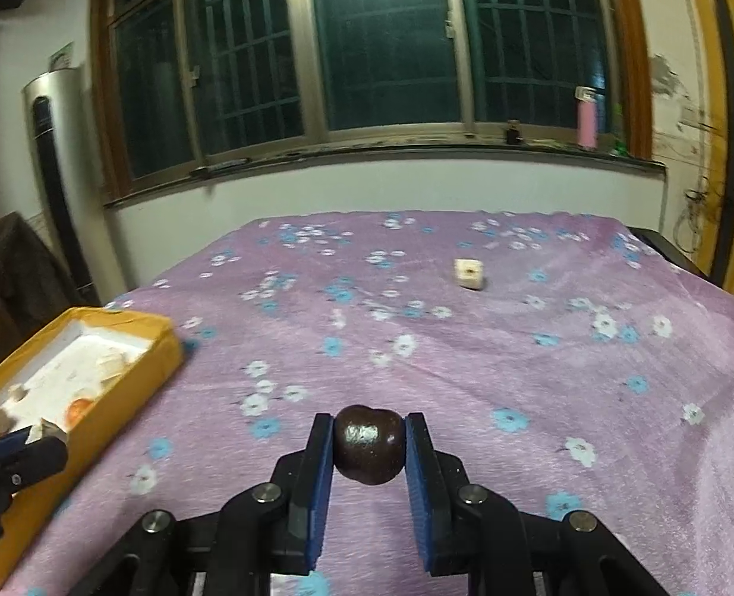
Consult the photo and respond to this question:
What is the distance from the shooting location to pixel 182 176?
1.630m

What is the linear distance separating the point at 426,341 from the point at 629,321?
21.0 cm

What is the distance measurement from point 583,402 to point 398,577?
180 millimetres

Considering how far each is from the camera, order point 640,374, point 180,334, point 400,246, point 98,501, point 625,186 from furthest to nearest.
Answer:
1. point 625,186
2. point 400,246
3. point 180,334
4. point 640,374
5. point 98,501

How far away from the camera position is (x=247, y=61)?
144.5cm

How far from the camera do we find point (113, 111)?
154.4 centimetres

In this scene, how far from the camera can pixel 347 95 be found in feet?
4.522

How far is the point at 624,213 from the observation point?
1.108 m

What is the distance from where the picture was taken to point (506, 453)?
201 mm

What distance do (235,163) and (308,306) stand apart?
4.379ft

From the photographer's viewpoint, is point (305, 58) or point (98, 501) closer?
point (98, 501)

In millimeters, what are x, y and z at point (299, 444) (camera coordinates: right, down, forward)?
(-46, 97, 228)

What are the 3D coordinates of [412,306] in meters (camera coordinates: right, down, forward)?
(0.048, 0.008, 0.380)

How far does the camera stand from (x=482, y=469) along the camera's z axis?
0.637ft

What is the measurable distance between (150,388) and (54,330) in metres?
0.229

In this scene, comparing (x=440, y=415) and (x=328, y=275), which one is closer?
(x=440, y=415)

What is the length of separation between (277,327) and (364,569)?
0.872 feet

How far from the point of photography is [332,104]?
1.402 metres

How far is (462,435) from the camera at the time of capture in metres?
0.220

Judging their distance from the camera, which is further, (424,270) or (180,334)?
(424,270)

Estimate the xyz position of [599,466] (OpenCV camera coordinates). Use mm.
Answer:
(147, 101, 176)

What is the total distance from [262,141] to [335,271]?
1437 mm

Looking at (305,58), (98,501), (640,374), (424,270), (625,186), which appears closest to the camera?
(98,501)
